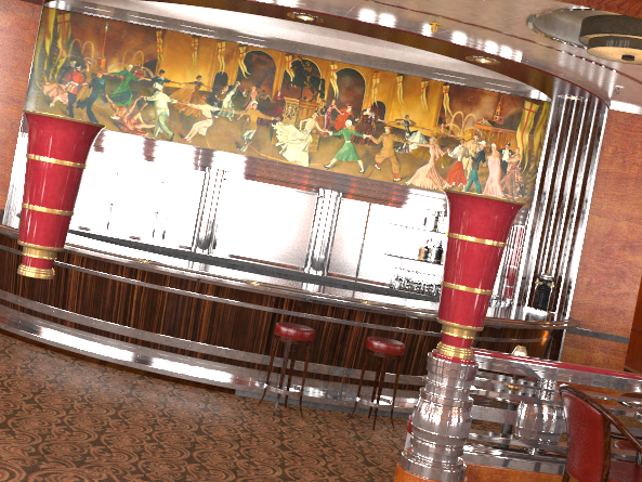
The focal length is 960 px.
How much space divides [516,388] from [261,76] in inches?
260

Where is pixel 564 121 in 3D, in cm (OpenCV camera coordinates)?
(292, -143, 1161)

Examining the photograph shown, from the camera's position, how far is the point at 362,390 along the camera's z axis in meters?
9.12

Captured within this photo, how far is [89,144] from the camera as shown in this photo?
14.4 ft

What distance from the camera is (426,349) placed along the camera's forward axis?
9.28 meters

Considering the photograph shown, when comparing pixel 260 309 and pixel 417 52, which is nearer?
pixel 260 309

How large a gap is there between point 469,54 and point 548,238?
121 inches

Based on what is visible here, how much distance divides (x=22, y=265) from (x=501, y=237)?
7.26ft

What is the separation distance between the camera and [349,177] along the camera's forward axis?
38.1ft

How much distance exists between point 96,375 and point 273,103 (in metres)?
4.50

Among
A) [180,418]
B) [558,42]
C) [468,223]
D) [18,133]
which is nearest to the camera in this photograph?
[468,223]

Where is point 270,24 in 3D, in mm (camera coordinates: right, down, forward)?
(-606, -2581, 11335)

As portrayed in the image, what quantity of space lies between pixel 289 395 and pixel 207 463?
7.65ft

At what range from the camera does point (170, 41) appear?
37.6ft

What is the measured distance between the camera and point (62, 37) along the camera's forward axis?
37.4ft

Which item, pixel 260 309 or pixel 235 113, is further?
pixel 235 113

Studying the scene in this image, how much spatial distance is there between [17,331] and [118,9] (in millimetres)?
4275

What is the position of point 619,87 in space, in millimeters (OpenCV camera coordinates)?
(3130, -1616, 10157)

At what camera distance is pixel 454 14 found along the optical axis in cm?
808

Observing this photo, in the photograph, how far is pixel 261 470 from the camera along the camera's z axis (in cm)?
652

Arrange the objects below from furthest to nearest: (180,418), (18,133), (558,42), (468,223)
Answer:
1. (18,133)
2. (558,42)
3. (180,418)
4. (468,223)

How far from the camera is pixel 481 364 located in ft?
16.0
